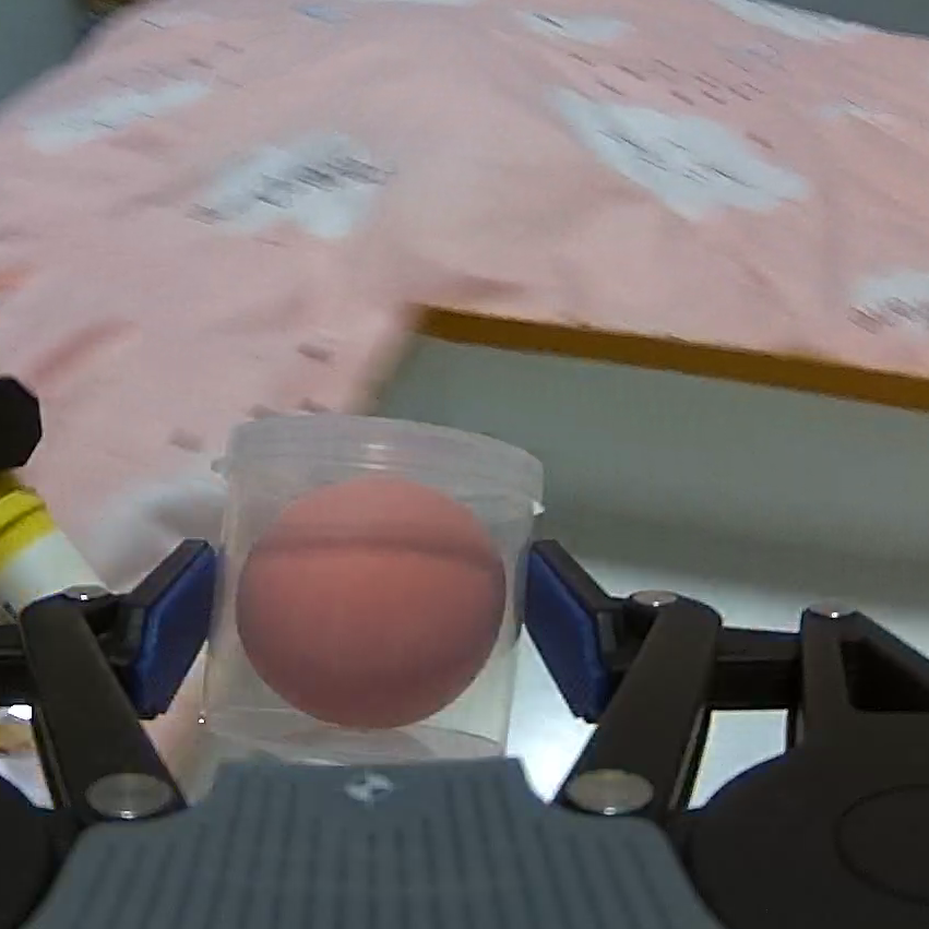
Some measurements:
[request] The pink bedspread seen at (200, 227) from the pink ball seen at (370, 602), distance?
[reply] About 57.3 cm.
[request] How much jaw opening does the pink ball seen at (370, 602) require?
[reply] Around 4.0 cm across.
